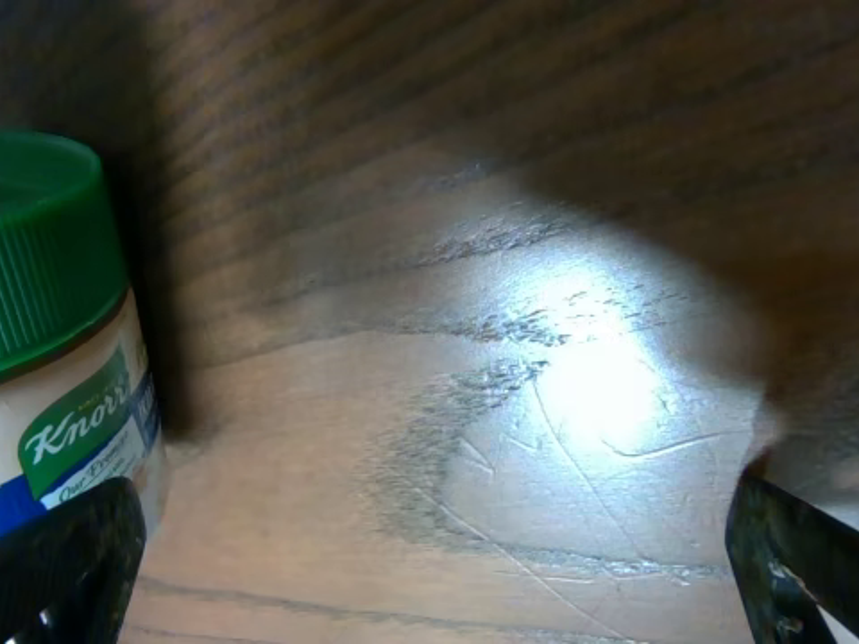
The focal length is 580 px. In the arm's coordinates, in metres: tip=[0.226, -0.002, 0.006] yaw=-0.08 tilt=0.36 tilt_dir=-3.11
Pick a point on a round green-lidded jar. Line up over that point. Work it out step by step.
Round green-lidded jar: pixel (9, 412)
Spot straight below the gripper: (466, 452)
Error right in the image ≈ -0.058 m
Error up in the image ≈ 0.023 m
Image right, in the arm's axes = (cos(yaw), sin(yaw)) = (cos(-0.08), sin(-0.08)) = (0.997, -0.080)
Image up, in the arm's axes = (-sin(yaw), cos(yaw)) = (0.080, 0.997)
Move = error right * image right + error up * image up = -0.058 * (0.997, -0.080) + 0.023 * (0.080, 0.997) = (-0.056, 0.028) m
Target = tip + move = (0.226, -0.002) + (-0.056, 0.028) = (0.170, 0.026) m
Length of the move = sqrt((-0.056)^2 + 0.028^2) = 0.063 m
Lined up to begin with (within 0.02 m)? 0.063 >= 0.02, so no
